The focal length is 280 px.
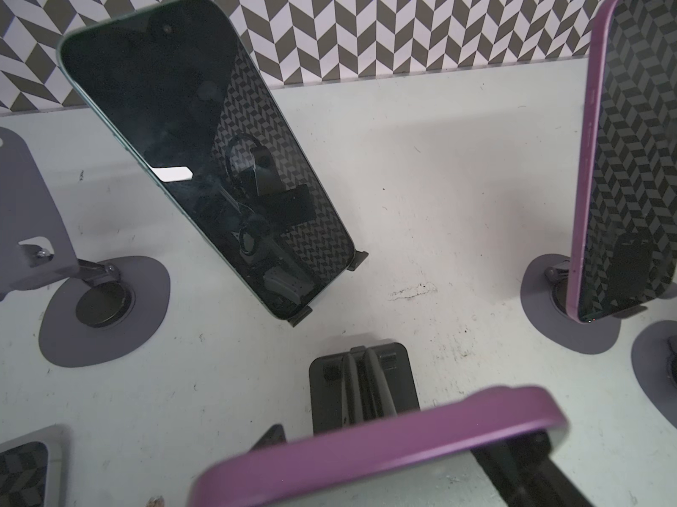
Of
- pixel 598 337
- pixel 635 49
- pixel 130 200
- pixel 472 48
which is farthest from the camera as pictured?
pixel 472 48

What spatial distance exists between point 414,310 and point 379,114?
23.9 centimetres

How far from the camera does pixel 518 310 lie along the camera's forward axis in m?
0.21

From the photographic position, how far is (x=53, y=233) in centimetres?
18.6

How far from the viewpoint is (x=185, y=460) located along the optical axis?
0.612 ft

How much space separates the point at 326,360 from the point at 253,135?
142 millimetres

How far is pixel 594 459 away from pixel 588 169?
179 mm

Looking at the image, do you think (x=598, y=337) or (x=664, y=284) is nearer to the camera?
(x=664, y=284)

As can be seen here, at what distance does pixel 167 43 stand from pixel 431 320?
0.700ft

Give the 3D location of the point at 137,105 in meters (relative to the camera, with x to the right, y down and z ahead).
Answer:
(-0.084, -0.058, 0.144)

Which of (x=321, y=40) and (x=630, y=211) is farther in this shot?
(x=321, y=40)

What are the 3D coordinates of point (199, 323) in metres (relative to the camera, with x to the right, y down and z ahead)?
(-0.103, 0.052, 0.233)

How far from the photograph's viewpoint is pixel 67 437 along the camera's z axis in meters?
0.20

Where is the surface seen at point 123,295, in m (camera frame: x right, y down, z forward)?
(-0.160, 0.032, 0.243)

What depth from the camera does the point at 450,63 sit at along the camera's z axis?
1.346 feet

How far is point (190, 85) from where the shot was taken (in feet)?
0.50

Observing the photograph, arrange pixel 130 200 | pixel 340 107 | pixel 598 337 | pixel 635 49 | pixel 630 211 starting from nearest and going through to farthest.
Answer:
1. pixel 635 49
2. pixel 630 211
3. pixel 598 337
4. pixel 130 200
5. pixel 340 107

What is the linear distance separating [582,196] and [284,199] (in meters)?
0.16

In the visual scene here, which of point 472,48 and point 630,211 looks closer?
point 630,211

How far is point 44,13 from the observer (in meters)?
0.34

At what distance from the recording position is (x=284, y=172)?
0.18 m

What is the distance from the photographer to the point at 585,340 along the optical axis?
7.70 inches

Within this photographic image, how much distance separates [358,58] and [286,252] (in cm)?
32.5
